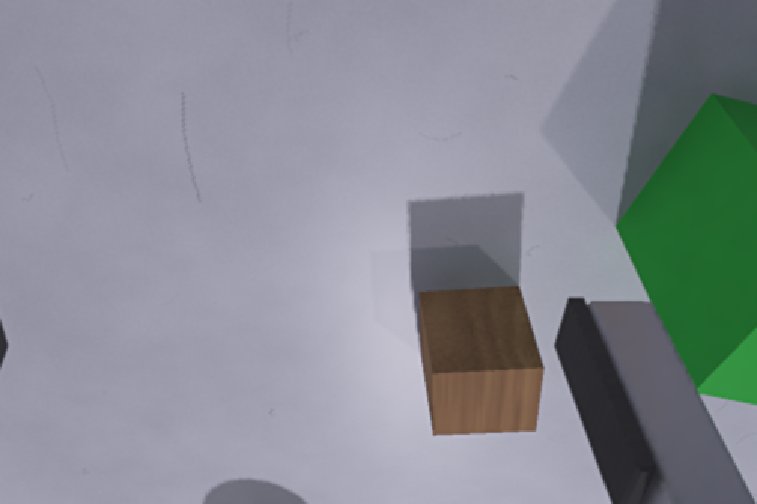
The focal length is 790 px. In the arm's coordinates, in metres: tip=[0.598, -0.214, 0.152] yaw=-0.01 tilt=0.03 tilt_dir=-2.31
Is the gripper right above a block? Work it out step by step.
Block: pixel (730, 252)
Where the gripper would land: (285, 40)
Gap right in the picture ≈ 0.097 m
Gap up in the picture ≈ -0.032 m
Picture right, in the arm's axes = (cos(yaw), sin(yaw)) = (cos(-0.01), sin(-0.01)) = (1.000, -0.010)
Picture up, in the arm's axes = (-sin(yaw), cos(yaw)) = (0.010, 1.000)
Move = gap right × picture right + gap up × picture up = 0.097 × (1.000, -0.010) + (-0.032) × (0.010, 1.000) = (0.097, -0.033) m
Goal = tip + move = (0.598, -0.214) + (0.097, -0.033) = (0.695, -0.247) m
Length of the move = √(0.097² + (-0.033)²) = 0.102 m
Lined up (within 0.02 m)? 0.102 ≥ 0.02, so no
